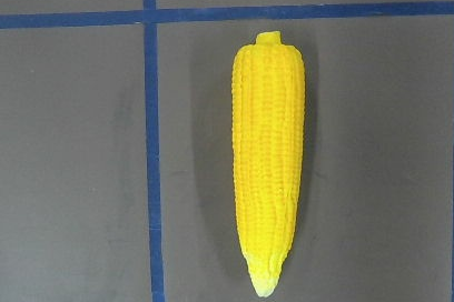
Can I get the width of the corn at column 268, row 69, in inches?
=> 1.8 in
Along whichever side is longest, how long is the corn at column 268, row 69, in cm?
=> 19.0 cm
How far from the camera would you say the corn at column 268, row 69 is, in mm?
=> 351 mm
